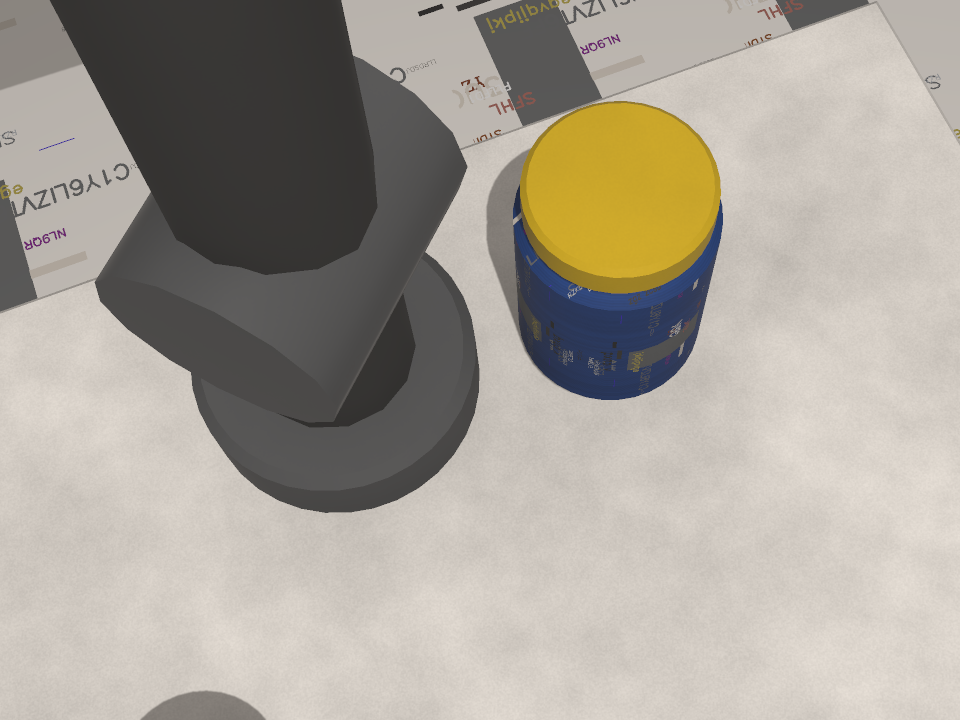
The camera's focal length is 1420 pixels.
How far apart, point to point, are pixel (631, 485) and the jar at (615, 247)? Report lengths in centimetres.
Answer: 11.3 cm
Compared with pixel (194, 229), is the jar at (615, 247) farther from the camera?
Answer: Yes
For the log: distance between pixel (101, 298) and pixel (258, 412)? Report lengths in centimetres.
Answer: 9.5 cm
